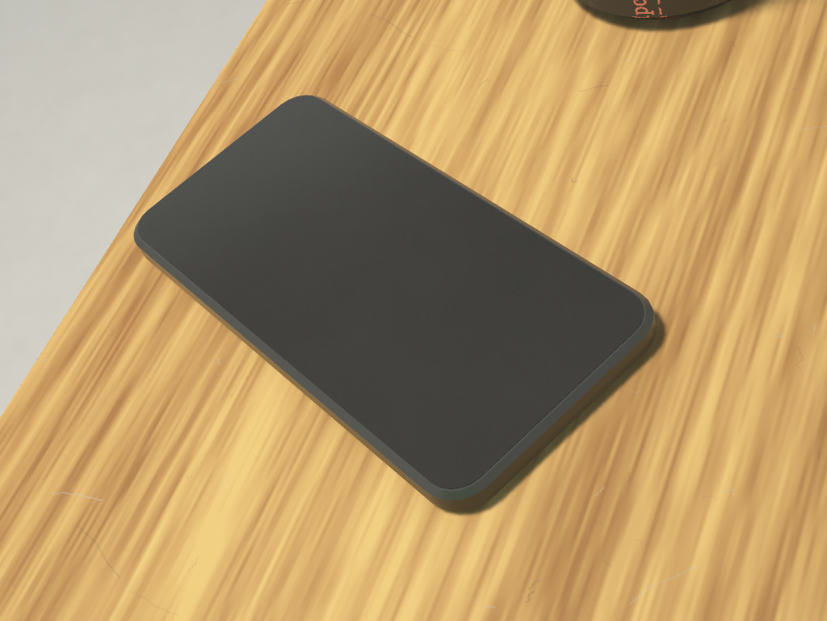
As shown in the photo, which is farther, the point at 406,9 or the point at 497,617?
the point at 406,9

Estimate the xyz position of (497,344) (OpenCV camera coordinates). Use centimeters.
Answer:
(2.0, 0.8, 32.3)

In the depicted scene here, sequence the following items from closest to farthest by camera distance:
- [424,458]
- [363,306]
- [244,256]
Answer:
1. [424,458]
2. [363,306]
3. [244,256]

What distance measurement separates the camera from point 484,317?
33.0cm

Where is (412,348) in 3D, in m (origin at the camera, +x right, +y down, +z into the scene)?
(0.000, 0.009, 0.330)

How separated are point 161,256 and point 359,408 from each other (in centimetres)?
8.7

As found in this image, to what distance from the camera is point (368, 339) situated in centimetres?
33.5

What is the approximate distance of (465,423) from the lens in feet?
1.021

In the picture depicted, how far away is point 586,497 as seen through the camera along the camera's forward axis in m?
0.300

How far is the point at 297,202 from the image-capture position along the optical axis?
1.227ft

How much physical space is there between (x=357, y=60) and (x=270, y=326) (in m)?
0.112

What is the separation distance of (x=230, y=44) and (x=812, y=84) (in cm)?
121.9

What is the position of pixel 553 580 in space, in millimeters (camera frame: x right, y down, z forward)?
(30, 58, 289)

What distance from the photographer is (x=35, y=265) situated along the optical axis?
4.479ft

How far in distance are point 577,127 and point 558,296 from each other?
6.8cm

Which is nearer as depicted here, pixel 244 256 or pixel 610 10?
pixel 244 256

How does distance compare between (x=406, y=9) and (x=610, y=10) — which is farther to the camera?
(x=406, y=9)

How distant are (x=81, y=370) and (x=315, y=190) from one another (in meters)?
0.081

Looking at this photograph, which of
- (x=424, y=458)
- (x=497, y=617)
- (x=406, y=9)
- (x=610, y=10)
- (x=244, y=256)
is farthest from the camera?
(x=406, y=9)

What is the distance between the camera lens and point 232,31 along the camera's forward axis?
5.009 ft

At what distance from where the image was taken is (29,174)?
146.3 centimetres

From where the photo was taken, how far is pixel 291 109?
1.314ft

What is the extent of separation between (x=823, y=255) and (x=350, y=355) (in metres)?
0.118
